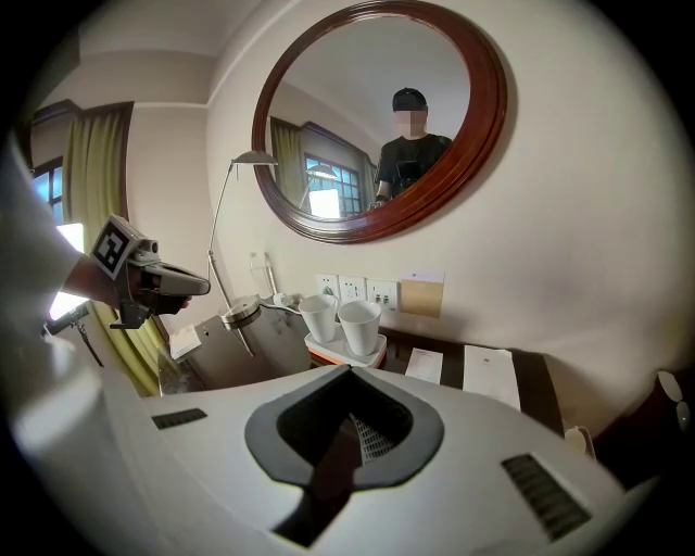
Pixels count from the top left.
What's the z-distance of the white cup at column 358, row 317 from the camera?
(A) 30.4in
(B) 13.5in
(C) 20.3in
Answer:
(B)
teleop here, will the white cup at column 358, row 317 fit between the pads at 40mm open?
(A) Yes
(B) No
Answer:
(B)
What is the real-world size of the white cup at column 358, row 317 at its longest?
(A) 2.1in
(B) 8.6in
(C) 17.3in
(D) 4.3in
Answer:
(D)
